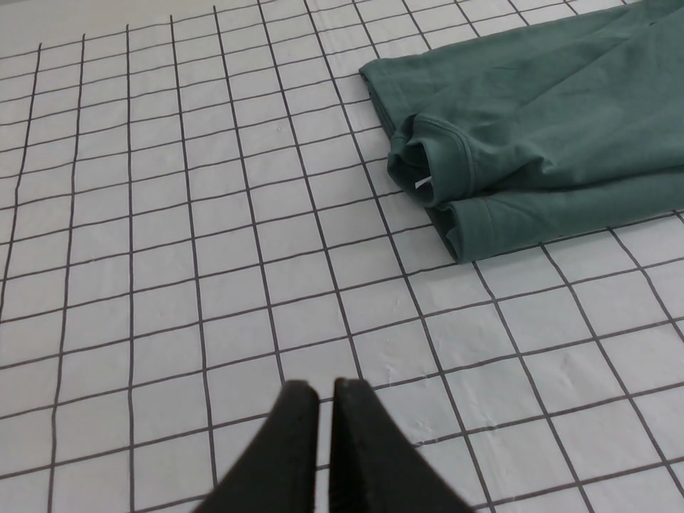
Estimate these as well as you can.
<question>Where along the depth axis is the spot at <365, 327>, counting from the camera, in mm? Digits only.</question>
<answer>410</answer>
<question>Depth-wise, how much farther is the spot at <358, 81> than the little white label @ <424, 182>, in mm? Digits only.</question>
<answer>137</answer>
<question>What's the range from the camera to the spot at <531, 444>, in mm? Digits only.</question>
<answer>352</answer>
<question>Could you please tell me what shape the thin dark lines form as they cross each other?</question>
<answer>Roughly squares</answer>
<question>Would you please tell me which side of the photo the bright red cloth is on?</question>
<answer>The cloth is dark green, not red; it's on the right.</answer>
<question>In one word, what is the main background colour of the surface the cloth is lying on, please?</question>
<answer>White</answer>
